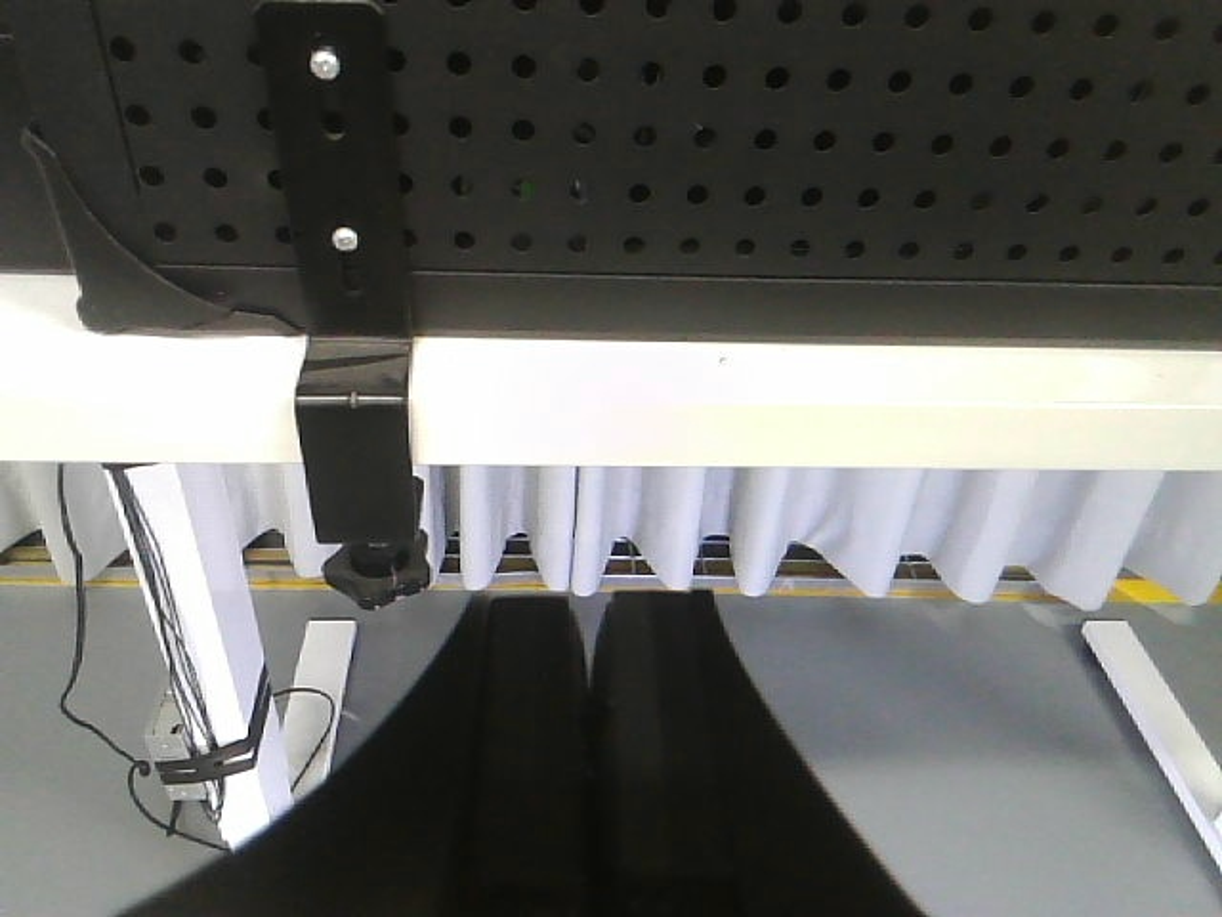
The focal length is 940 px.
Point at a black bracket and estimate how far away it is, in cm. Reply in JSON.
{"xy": [319, 46], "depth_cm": 22.3}
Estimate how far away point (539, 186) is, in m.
0.253
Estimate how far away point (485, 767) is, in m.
0.077
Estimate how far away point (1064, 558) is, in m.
1.195
